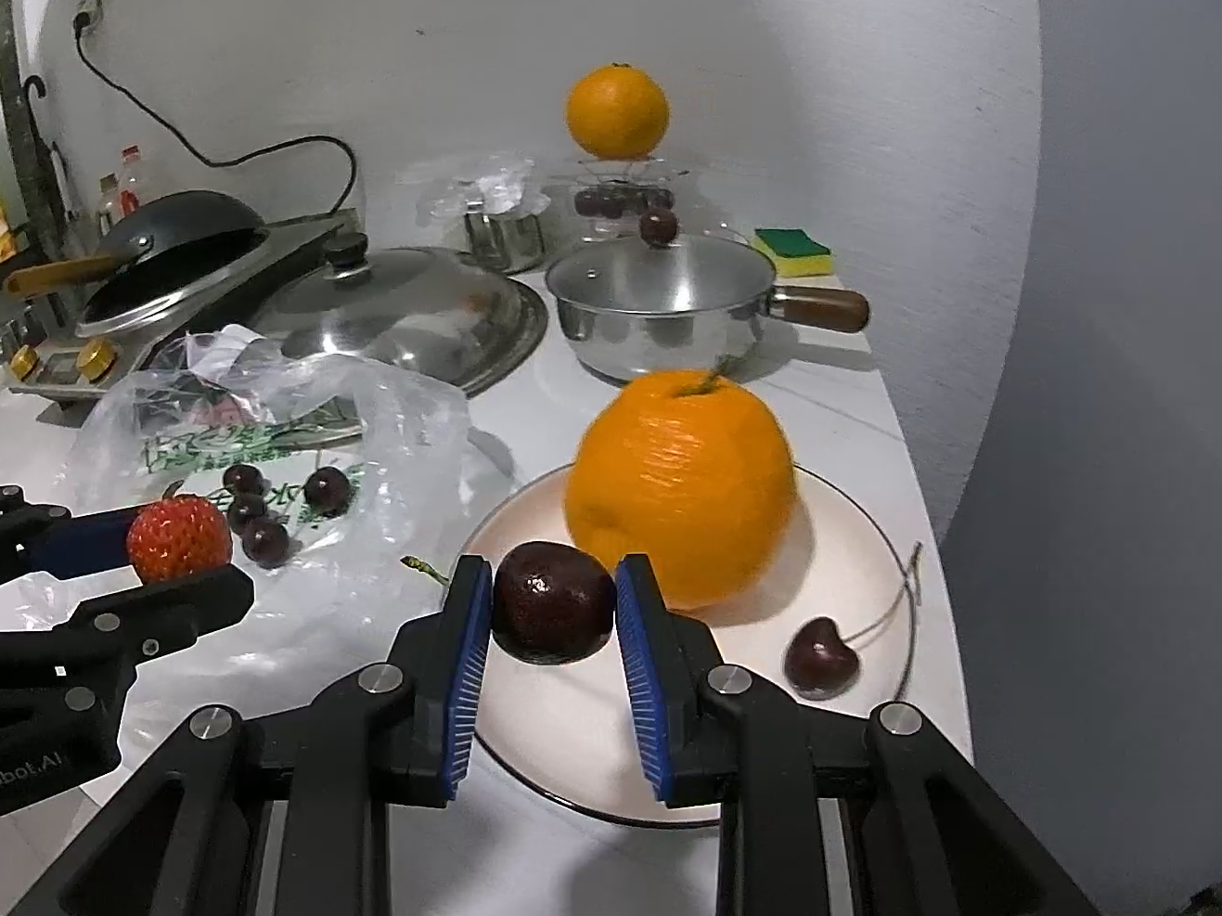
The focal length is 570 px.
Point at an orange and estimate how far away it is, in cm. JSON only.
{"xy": [680, 472], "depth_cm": 18.6}
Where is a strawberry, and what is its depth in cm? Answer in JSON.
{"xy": [180, 535], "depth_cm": 13.4}
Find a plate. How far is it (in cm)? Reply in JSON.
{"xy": [557, 724], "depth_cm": 19.0}
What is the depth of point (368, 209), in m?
0.731
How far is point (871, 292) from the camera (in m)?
0.601
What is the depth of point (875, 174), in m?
0.524
